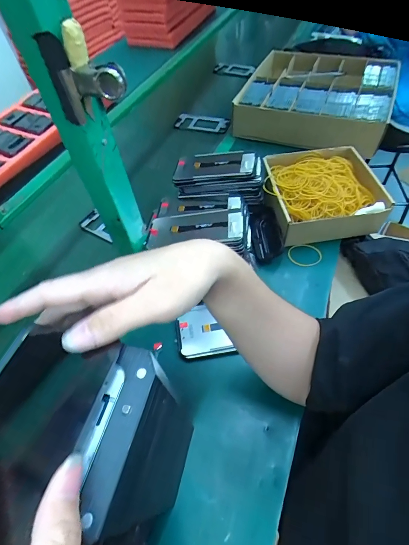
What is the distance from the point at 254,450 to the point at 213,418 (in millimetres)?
65

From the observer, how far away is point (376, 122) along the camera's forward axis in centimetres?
68.5

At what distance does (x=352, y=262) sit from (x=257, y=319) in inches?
14.68

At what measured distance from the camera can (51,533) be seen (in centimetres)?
12.6

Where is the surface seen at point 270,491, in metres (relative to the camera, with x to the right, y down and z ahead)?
(0.079, 0.262, 0.352)

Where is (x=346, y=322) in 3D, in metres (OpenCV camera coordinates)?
(0.149, 0.053, 0.309)

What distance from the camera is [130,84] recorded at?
55.74 inches

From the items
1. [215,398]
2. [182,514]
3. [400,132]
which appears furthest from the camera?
[400,132]

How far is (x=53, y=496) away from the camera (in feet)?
0.445

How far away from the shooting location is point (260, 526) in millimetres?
335

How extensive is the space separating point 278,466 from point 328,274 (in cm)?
32.1

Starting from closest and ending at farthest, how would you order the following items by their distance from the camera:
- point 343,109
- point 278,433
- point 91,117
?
point 91,117 < point 278,433 < point 343,109

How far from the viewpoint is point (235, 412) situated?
405 mm

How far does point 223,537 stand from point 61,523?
11.37 inches

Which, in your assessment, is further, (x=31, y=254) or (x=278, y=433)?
(x=31, y=254)

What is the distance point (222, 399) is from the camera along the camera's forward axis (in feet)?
1.387

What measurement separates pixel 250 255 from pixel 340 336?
0.251 meters

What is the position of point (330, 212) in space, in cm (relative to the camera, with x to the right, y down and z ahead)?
(22.5, -10.7, 52.4)

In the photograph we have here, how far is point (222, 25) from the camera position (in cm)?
156.7

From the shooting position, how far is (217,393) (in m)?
0.429

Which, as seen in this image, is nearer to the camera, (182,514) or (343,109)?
(182,514)

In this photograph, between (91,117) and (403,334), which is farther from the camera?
(91,117)

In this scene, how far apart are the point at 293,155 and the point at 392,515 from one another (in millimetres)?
565
